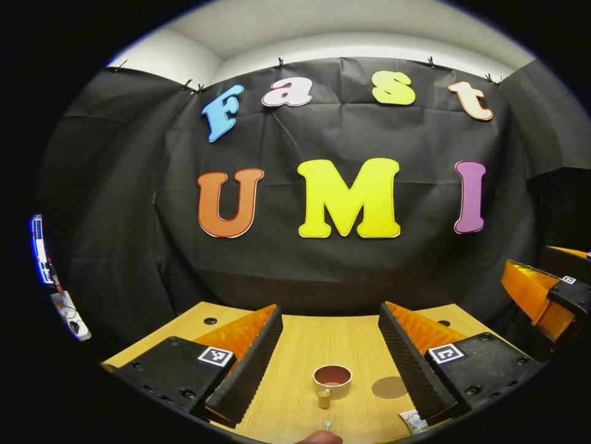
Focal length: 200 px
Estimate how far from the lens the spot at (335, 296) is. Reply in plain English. 22.2 inches or so.
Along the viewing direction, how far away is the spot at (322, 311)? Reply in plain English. 22.7 inches from the camera.
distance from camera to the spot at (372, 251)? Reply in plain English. About 21.0 inches.
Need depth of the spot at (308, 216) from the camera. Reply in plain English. 22.4 inches from the camera.
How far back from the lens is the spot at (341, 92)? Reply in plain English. I'd say 21.3 inches.
